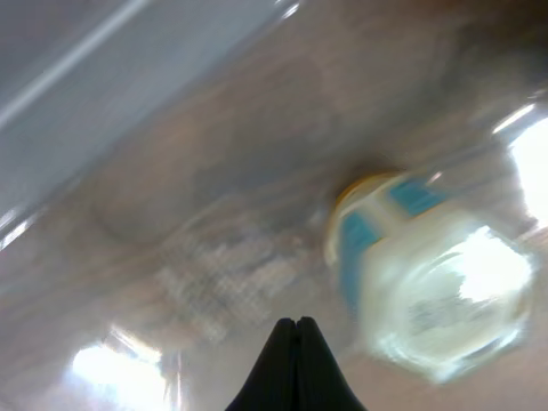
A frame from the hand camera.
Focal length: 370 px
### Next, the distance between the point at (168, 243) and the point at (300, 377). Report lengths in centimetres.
8.0 centimetres

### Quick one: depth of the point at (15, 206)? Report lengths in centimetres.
12.7 centimetres

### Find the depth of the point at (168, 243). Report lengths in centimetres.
13.1 centimetres

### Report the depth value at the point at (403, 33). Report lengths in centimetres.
11.2 centimetres

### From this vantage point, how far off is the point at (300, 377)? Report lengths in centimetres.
6.6 centimetres

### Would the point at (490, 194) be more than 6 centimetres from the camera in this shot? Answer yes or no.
yes

